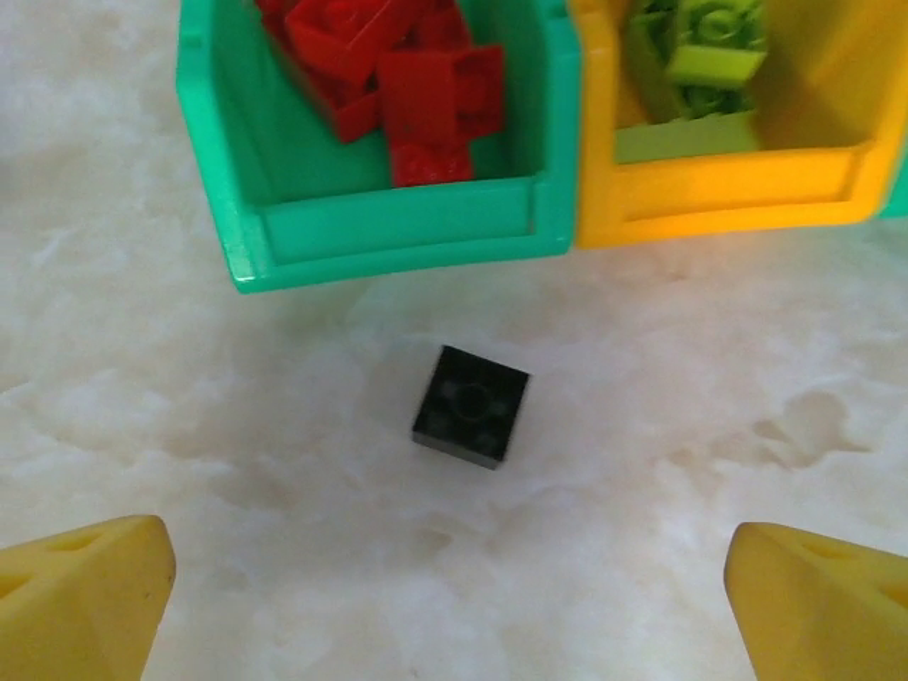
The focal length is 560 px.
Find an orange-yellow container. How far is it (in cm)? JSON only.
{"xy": [830, 84], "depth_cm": 21.4}
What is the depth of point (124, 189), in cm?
23.5
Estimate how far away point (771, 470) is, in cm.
20.6
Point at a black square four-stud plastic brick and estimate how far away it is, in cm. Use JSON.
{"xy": [474, 396], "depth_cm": 18.6}
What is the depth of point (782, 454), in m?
0.208
